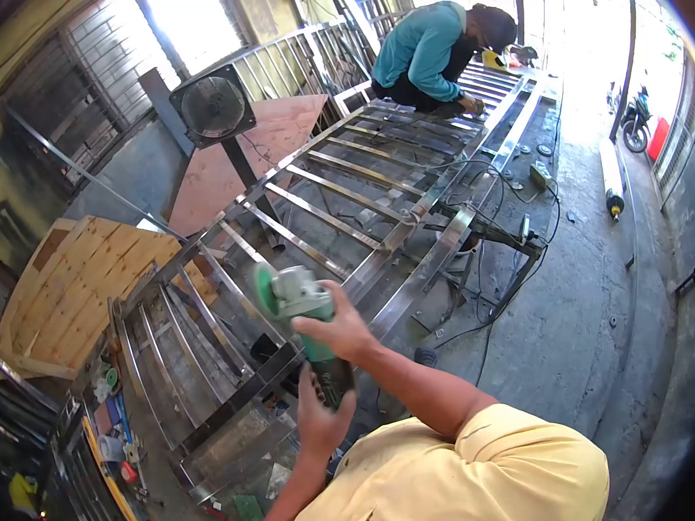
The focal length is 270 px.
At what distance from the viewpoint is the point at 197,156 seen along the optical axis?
1500 millimetres

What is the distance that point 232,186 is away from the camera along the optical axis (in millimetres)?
1742

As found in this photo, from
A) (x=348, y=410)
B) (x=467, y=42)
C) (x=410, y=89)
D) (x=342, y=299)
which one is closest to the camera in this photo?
(x=348, y=410)

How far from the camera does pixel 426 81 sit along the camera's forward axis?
811mm

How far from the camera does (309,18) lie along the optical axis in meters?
1.49

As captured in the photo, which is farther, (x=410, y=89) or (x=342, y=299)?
(x=410, y=89)

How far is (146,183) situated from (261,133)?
938 mm

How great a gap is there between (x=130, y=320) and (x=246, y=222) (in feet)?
4.08

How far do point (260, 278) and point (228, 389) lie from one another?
1.602ft

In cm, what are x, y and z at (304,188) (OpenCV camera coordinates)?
(-30.2, -50.8, 182.2)

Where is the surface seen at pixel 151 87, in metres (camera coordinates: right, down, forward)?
(-1.249, -1.103, 1.093)

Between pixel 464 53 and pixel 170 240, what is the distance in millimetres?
1869

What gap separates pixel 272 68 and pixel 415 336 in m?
2.13

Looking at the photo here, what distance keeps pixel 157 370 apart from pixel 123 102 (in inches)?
64.30

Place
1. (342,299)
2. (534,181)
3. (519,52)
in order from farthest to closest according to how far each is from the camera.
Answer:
(519,52) → (534,181) → (342,299)

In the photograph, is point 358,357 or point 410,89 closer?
point 358,357

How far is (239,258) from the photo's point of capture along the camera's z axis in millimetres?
1861

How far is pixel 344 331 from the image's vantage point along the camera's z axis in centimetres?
37.4

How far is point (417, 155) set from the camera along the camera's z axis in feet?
3.67

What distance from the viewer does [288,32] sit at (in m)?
1.51

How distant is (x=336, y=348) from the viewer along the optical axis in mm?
376

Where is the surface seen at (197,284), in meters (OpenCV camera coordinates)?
(-0.977, 0.165, 1.553)

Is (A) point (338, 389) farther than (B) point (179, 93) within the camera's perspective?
No
